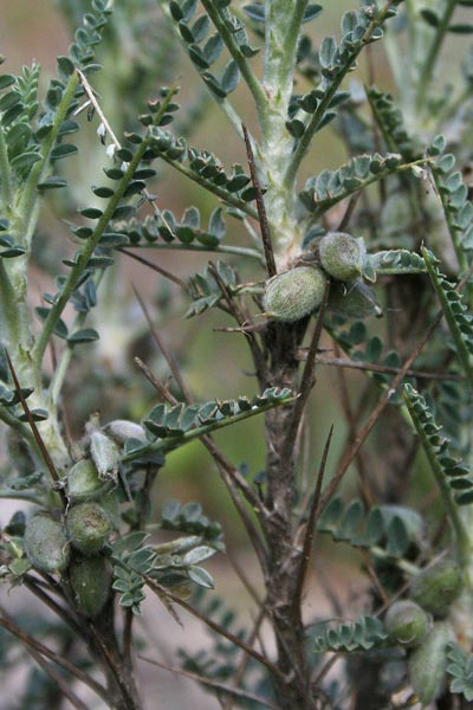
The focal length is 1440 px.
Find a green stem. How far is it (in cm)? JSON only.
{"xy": [94, 240], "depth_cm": 28.3}
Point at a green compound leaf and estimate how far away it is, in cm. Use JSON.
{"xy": [208, 415], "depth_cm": 28.0}
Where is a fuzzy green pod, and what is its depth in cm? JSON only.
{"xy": [431, 663], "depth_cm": 30.5}
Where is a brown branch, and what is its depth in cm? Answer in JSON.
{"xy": [206, 440], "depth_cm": 30.3}
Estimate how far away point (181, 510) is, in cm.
31.3
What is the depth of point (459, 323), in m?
0.294
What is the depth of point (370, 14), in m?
0.274
